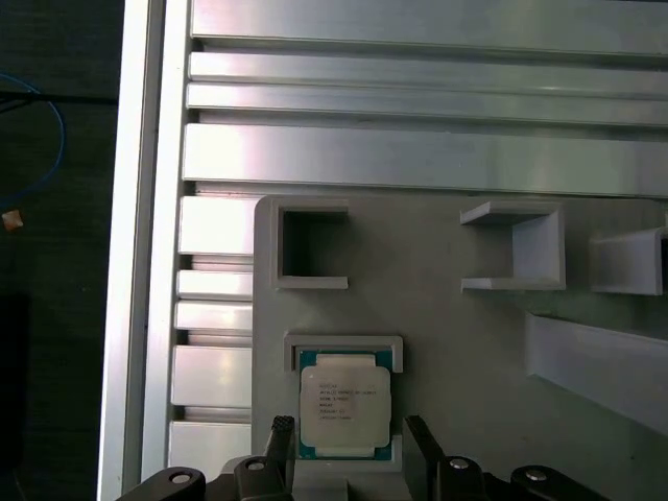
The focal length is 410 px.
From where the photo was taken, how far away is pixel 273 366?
21.1 centimetres

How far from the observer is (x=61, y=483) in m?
1.048

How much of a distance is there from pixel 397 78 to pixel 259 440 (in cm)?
20.5

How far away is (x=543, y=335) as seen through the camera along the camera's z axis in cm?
19.9

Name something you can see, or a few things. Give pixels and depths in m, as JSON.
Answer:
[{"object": "grey tray", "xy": [469, 344], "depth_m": 0.213}, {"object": "cpu", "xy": [344, 404], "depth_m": 0.195}]

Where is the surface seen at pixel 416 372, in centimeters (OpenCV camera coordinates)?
(4.2, 6.0, 21.2)

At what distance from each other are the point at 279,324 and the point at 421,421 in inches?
3.71

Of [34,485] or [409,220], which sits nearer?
[409,220]

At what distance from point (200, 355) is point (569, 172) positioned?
0.221 metres

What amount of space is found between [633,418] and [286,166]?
0.184 m

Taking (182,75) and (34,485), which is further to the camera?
(34,485)

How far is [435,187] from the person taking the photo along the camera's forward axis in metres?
0.222

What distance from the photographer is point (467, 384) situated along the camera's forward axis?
21.2cm

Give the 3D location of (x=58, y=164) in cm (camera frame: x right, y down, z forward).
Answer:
(-73.2, -24.2, 108.5)

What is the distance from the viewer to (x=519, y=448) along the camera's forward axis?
8.29 inches

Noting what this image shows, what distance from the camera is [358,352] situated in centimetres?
20.1

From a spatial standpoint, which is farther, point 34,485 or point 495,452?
point 34,485

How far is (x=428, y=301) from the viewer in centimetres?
21.3
